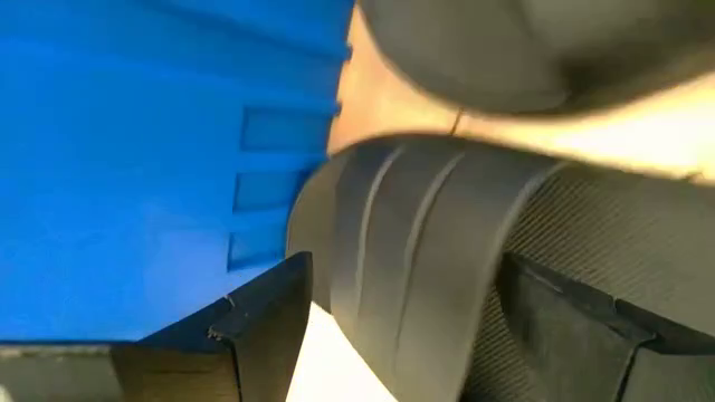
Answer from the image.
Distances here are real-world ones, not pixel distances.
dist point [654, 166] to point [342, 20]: 15 centimetres
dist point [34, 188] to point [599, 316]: 16 centimetres
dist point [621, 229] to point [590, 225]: 1 centimetre
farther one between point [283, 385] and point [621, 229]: Point [621, 229]
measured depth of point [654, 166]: 12 centimetres
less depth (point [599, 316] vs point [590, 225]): Point [599, 316]
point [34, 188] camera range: 11 centimetres
